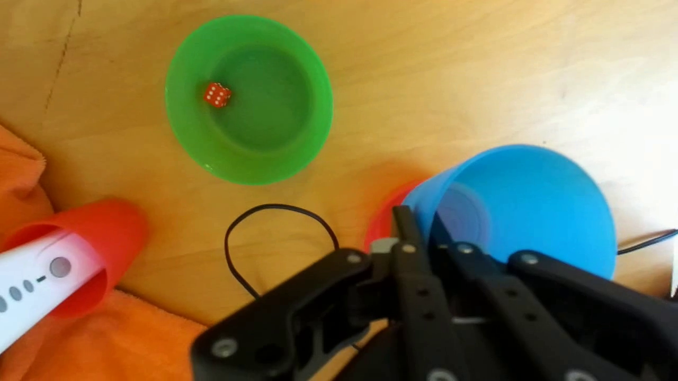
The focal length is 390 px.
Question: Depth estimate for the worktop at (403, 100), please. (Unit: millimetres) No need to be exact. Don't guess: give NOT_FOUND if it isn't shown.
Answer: roughly 324 mm

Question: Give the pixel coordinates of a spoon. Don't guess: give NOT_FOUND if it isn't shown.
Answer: NOT_FOUND

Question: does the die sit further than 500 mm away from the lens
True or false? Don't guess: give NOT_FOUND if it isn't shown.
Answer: false

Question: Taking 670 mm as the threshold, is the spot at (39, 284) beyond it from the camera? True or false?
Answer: false

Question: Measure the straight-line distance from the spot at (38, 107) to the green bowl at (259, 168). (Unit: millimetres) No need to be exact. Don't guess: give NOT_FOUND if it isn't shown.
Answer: roughly 192 mm

